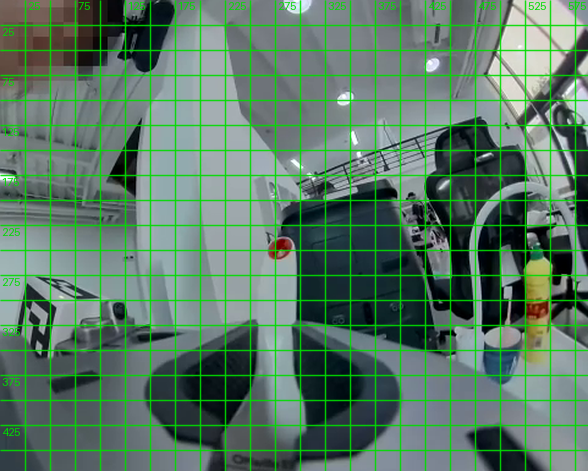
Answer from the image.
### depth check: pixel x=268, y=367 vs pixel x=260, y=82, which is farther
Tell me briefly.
Pixel x=260, y=82.

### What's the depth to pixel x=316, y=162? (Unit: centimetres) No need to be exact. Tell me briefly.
I'd estimate 634 cm.

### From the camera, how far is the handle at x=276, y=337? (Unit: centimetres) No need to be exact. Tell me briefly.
Maybe 10 cm.

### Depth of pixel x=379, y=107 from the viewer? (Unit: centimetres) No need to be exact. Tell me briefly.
Pixel x=379, y=107 sits about 493 cm away.

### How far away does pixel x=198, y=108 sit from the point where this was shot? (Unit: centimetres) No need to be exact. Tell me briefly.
Looks like 42 cm.

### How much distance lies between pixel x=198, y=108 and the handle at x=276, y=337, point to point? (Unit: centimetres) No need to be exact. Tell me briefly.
Best guess: 58 cm.

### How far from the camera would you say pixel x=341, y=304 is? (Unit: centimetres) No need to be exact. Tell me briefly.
I'd estimate 66 cm.

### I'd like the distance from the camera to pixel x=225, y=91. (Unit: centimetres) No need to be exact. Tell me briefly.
It's roughly 57 cm from the lens.

